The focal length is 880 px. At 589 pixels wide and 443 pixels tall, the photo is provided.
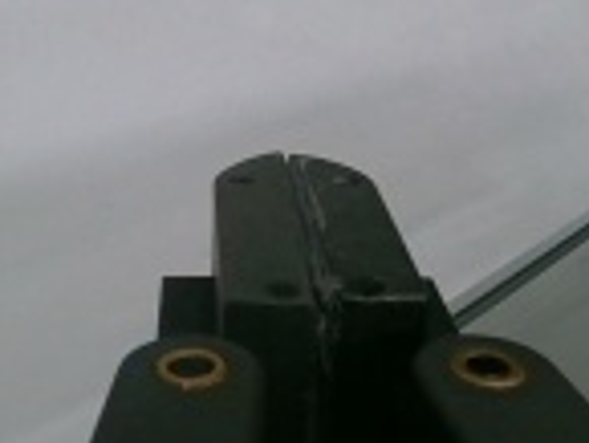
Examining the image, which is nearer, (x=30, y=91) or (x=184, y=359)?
(x=184, y=359)

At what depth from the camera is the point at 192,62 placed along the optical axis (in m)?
0.258

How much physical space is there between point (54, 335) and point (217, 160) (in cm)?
7.6

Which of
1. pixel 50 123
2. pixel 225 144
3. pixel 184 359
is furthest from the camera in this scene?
pixel 225 144

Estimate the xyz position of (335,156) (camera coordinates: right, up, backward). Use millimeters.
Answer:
(11, 19, -266)

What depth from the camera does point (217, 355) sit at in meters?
0.075

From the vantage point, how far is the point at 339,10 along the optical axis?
314 mm

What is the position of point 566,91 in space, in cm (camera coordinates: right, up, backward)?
(10.5, 5.1, -35.8)

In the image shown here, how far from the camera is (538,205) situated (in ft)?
0.999

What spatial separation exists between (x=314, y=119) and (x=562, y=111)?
0.123 m

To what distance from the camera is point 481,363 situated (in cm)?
7.9

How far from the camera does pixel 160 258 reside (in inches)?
8.29

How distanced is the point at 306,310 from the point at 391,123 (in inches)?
8.44

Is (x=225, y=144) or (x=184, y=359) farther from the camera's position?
(x=225, y=144)

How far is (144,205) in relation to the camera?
0.218m

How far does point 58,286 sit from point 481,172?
0.522 ft

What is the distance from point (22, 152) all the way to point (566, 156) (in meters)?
0.204

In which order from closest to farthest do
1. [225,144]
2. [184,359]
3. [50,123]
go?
1. [184,359]
2. [50,123]
3. [225,144]

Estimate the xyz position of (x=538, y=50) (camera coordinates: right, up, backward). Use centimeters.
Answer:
(9.6, 6.9, -36.6)

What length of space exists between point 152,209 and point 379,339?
14.3cm

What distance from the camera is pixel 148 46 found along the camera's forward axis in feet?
0.827

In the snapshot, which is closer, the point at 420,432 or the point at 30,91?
the point at 420,432

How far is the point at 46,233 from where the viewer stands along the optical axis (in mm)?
198
